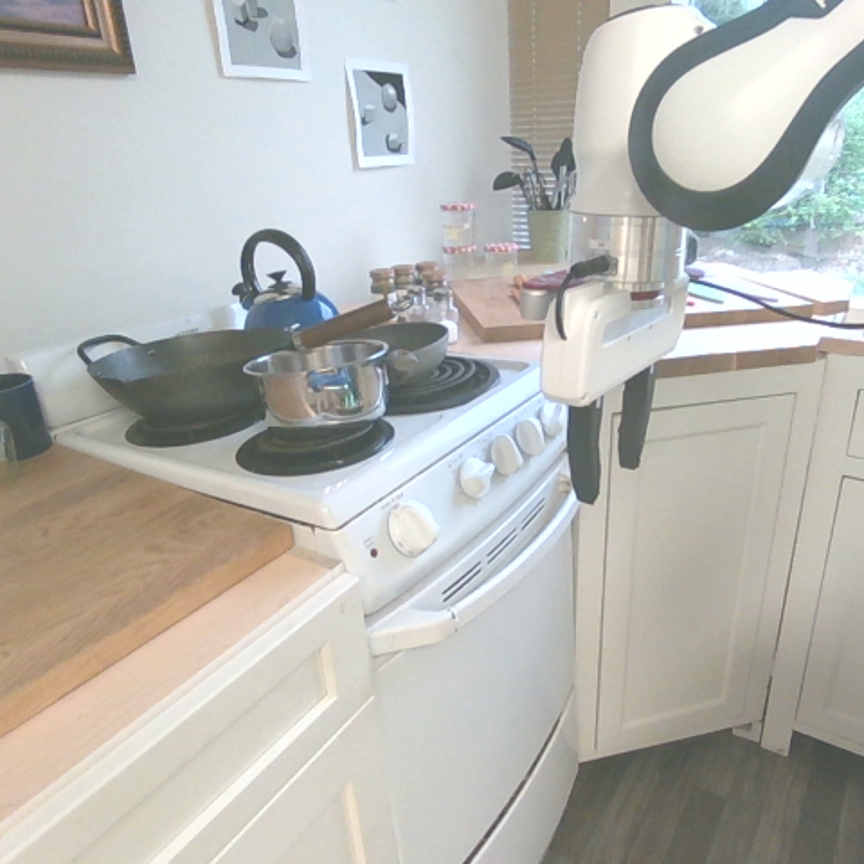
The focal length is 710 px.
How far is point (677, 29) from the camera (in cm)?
45.5
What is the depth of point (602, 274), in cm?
51.0
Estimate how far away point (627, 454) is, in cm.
64.0
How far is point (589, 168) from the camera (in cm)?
50.0
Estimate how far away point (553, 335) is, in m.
0.490
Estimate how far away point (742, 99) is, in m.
0.358
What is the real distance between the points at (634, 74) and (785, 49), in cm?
13.0
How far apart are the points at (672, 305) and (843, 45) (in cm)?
27.6
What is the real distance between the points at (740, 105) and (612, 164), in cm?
13.5
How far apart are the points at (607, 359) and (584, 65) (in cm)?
20.3
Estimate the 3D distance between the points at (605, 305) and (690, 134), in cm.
13.8
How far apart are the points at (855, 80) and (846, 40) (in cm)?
1.9
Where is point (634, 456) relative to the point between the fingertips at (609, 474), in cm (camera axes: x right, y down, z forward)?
2.8, -1.5, 2.5
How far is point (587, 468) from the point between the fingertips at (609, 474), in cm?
5.8
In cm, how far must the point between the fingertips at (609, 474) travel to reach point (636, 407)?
6.4
